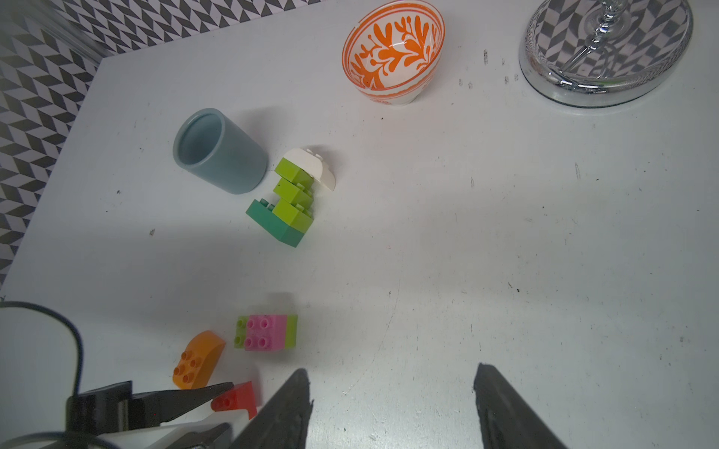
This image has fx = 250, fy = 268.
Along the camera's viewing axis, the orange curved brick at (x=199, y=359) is 26.8 centimetres out.
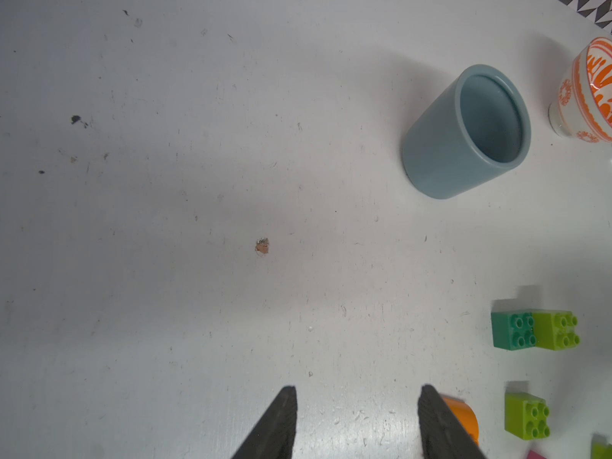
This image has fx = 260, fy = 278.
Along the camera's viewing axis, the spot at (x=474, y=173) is 17.9 centimetres out.
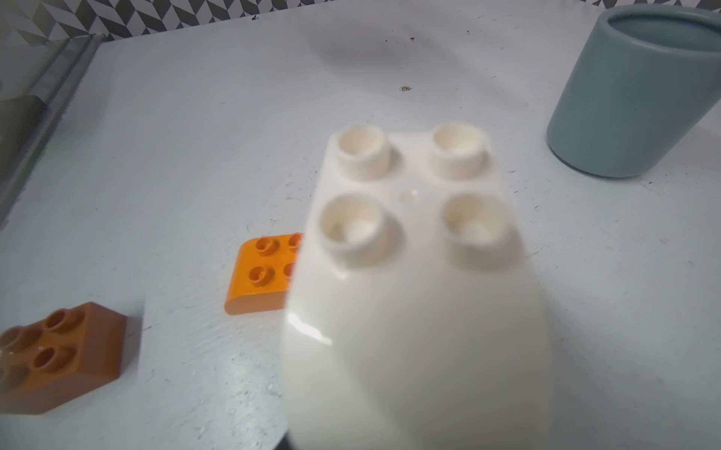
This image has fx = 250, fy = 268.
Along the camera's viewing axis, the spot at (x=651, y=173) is 17.6 centimetres out.
